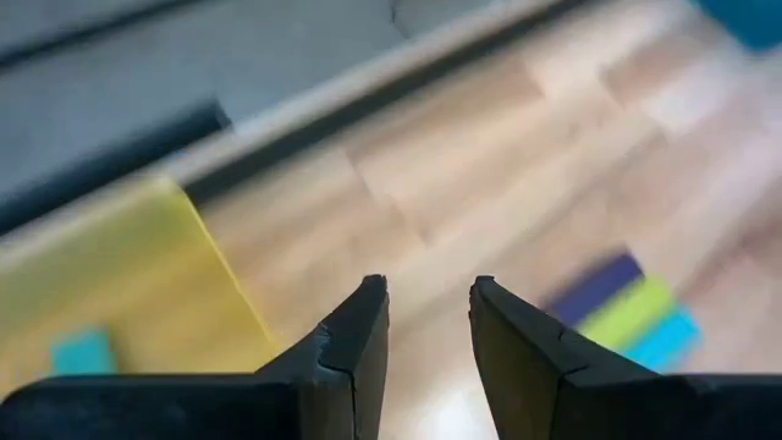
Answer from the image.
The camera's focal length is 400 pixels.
Quick one: lateral offset from the jaws to the yellow-green block at x=615, y=325?
13.4 cm to the right

How far does the hand need to go straight ahead to be even with the yellow-green block at x=615, y=325?
12.3 cm

sideways move needed to align with the yellow bin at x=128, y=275?
17.1 cm to the left

vertical offset of the yellow-green block at x=615, y=325 from the tool axis in the gripper frame?
9.5 cm down

how far forward must the claw go to be level with the yellow bin
11.5 cm

